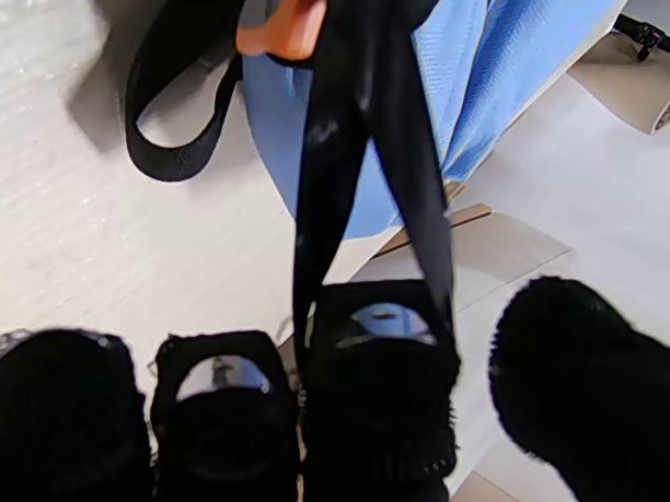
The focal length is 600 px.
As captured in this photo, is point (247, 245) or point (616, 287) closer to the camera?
point (247, 245)

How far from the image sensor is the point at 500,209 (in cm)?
70.0

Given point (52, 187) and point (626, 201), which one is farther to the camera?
point (626, 201)

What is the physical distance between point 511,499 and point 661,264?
35.7 cm

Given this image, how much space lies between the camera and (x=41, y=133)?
0.144 m

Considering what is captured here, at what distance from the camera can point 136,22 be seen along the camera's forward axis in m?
0.151

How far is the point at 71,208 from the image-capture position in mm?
168

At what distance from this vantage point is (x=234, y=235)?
26.5 centimetres

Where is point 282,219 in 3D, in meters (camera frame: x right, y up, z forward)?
(-0.027, 0.015, 0.298)

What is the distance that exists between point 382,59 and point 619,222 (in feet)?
2.309

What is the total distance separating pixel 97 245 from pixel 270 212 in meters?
0.107

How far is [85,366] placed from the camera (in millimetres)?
69

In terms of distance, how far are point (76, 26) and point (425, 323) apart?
107 millimetres

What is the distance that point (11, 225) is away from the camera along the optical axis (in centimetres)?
15.3

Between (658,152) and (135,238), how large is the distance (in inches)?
31.22

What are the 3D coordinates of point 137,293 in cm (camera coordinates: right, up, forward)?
(-7.7, -1.7, 22.5)

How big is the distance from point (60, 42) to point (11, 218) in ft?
0.157

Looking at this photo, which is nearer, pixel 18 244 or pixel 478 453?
pixel 18 244

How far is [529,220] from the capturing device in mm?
695

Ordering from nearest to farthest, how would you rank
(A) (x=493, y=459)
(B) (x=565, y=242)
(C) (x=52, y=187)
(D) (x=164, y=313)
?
(C) (x=52, y=187)
(D) (x=164, y=313)
(A) (x=493, y=459)
(B) (x=565, y=242)

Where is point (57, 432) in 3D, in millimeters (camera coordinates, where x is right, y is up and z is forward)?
(-32, -21, 65)

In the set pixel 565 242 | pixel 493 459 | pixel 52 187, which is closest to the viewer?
pixel 52 187

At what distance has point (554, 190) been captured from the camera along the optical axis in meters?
0.740
